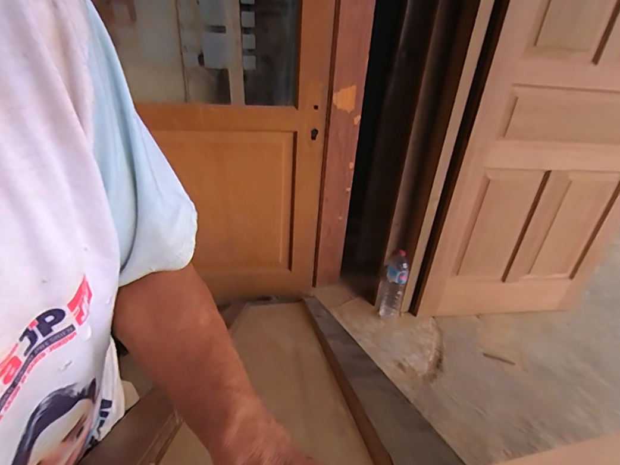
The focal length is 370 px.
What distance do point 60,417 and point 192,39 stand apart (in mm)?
1205

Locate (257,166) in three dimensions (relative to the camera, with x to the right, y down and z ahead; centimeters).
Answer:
(-18.9, -23.8, 134.0)

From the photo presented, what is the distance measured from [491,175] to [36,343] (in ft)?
4.72

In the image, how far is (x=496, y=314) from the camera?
1.70m

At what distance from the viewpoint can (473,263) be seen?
156.5 centimetres

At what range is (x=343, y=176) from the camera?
1463 millimetres

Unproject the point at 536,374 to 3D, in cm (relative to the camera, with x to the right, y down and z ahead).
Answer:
(92.0, 57.7, 151.5)

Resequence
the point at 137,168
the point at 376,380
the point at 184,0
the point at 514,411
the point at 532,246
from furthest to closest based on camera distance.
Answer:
the point at 532,246 → the point at 514,411 → the point at 184,0 → the point at 376,380 → the point at 137,168

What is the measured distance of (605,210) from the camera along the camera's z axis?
155.0cm

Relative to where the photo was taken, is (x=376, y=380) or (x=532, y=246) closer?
(x=376, y=380)

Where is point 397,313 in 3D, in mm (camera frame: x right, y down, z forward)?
(385, 358, 1645)

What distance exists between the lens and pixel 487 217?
4.869 ft

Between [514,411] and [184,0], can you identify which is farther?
[514,411]

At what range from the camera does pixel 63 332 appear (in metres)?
0.24

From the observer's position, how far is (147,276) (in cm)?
32.6

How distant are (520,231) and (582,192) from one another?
0.855ft

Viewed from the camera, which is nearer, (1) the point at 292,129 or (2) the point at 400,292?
(1) the point at 292,129

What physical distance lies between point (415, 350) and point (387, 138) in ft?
2.99

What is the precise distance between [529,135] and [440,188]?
1.109 feet

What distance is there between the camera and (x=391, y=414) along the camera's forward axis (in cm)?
43.5

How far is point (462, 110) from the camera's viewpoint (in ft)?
4.07

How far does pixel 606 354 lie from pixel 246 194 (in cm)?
167.9

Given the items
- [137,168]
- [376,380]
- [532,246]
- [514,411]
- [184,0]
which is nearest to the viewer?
[137,168]
